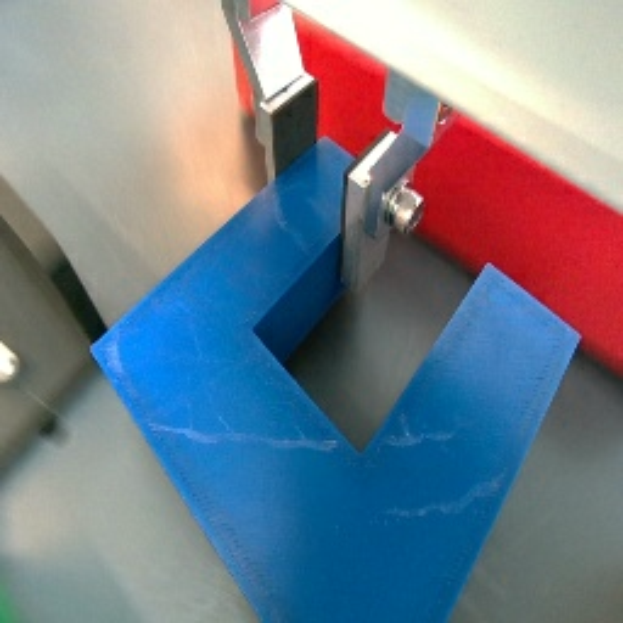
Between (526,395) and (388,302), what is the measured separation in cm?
7.3

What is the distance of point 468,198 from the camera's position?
155mm

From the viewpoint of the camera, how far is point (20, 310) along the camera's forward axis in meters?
0.154

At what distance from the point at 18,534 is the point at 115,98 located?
181 millimetres

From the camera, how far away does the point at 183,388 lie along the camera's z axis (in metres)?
0.101

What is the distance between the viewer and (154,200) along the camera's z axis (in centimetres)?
19.0

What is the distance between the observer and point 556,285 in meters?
0.149

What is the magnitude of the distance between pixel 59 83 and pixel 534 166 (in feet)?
0.846

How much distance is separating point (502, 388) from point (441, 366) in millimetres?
16

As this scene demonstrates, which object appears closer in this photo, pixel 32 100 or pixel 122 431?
pixel 122 431

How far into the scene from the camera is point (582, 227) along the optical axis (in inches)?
5.17

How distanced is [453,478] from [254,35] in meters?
0.111

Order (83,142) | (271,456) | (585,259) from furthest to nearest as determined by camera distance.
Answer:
1. (83,142)
2. (585,259)
3. (271,456)

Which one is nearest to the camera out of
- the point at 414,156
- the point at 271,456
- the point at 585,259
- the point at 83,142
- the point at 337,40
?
the point at 271,456

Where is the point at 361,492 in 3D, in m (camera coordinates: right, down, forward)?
(0.013, 0.032, 0.089)

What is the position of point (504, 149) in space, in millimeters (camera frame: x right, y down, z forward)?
(72, -43, 135)

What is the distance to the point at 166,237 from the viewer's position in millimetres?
180

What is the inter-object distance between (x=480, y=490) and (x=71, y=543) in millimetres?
126

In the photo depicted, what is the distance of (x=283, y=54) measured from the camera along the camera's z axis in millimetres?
125

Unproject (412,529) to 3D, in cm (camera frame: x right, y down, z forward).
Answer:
(2.4, 3.7, 8.5)

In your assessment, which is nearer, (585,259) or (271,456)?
(271,456)

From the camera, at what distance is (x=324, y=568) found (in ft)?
0.269
